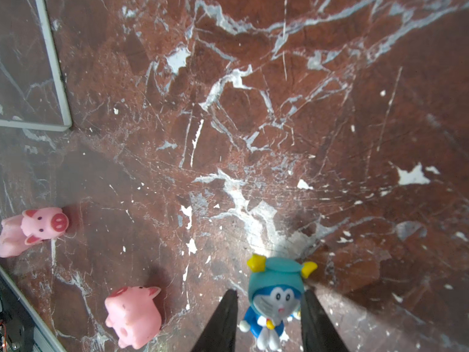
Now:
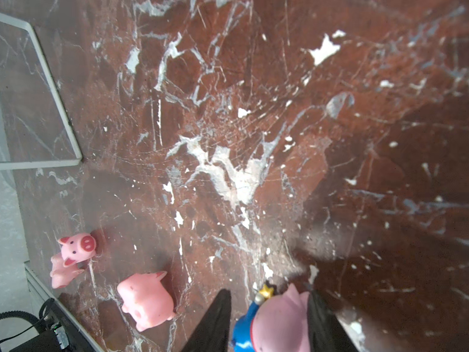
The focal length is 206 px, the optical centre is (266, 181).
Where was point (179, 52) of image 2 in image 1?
[244, 85]
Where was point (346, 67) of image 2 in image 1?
[429, 202]
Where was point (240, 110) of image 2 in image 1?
[302, 181]
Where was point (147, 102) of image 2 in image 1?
[184, 113]
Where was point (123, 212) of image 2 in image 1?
[117, 208]
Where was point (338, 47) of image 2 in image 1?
[427, 180]
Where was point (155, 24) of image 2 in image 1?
[221, 38]
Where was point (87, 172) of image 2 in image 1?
[75, 144]
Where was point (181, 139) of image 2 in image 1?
[219, 173]
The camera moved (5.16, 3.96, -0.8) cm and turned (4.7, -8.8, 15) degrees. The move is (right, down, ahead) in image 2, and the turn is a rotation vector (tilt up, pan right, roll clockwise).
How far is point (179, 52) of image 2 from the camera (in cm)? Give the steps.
Match in image 1: (244, 85)
Lens distortion: small, but non-square pixels can throw off triangulation
Estimated depth ≈ 13.7 cm
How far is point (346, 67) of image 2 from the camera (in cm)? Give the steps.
Match in image 1: (429, 202)
Lens distortion: small, but non-square pixels can throw off triangulation
Estimated depth ≈ 8.6 cm
